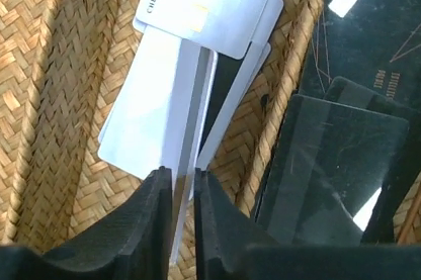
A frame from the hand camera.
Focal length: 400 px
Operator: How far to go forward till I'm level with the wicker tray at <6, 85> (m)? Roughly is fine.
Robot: Along the tool axis, the wicker tray at <6, 85> sits beyond the tool tip by 0.07 meters.
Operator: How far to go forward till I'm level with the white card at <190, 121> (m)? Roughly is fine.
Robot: Along the tool axis, the white card at <190, 121> sits beyond the tool tip by 0.04 meters.
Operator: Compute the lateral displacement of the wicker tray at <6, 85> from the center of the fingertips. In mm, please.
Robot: The sideways correction needed to align the end effector with the wicker tray at <6, 85> is 96 millimeters left.
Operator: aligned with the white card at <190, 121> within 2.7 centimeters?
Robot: Yep
